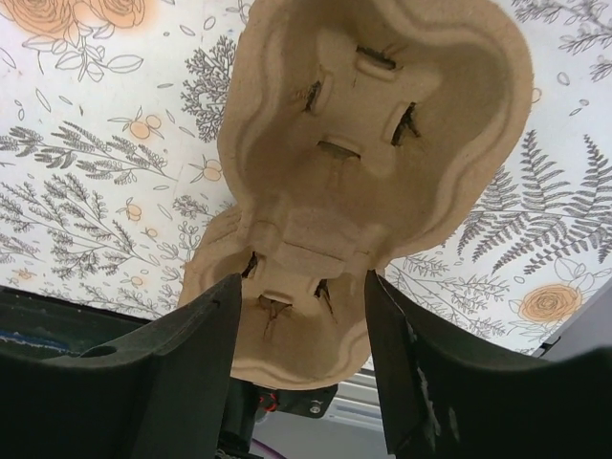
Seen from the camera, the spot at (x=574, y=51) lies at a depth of 17.5cm.
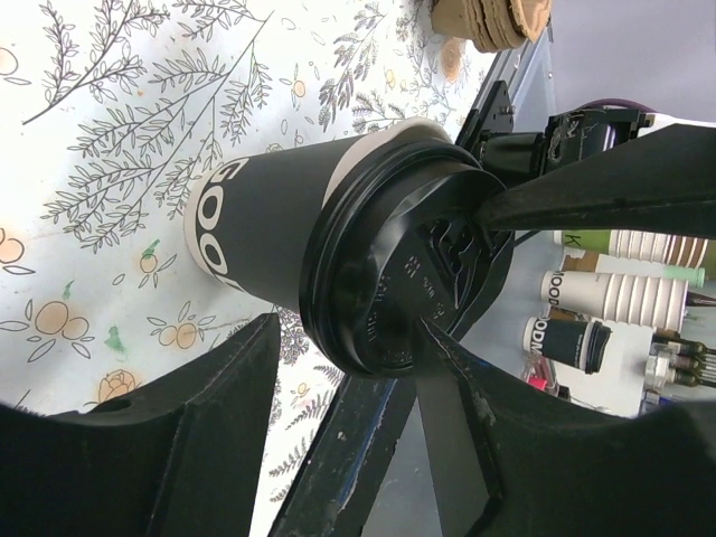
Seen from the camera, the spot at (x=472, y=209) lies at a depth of 14.8cm.
